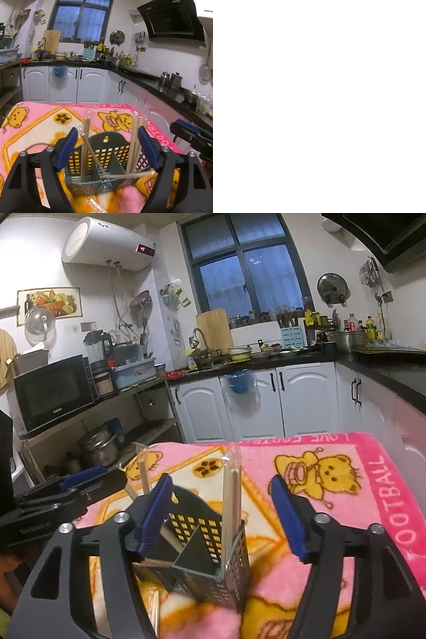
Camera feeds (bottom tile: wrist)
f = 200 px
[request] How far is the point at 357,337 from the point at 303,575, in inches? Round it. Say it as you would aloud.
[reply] fifty-three inches
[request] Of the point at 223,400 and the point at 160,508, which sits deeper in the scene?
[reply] the point at 223,400
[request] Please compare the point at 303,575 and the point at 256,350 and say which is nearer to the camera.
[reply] the point at 303,575
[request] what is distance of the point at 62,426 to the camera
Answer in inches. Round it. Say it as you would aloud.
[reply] thirty inches
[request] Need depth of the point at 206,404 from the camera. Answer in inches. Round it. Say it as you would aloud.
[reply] sixty-one inches
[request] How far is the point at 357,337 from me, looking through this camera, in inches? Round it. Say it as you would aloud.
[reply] thirty-eight inches
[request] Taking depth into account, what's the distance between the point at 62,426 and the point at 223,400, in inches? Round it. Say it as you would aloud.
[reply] forty-three inches
